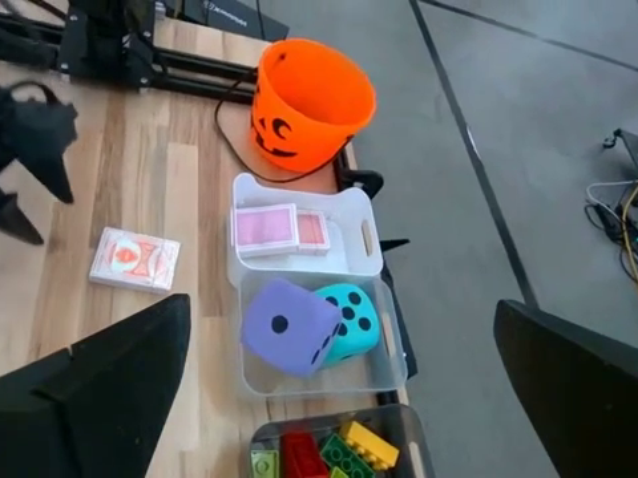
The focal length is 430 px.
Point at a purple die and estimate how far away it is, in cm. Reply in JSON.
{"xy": [291, 320], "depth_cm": 42.2}
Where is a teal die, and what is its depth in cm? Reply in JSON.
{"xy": [359, 331], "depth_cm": 50.2}
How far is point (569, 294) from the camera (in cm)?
217.3
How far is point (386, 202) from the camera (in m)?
2.020
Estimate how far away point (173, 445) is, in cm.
45.4
